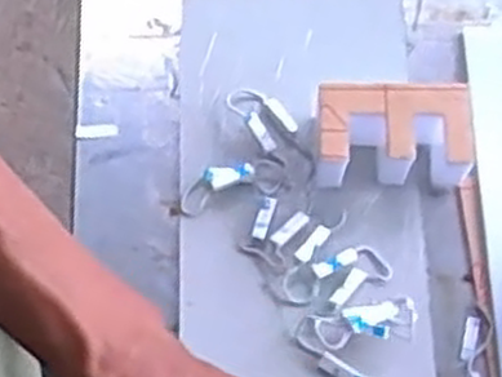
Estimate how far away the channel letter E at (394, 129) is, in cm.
54.6
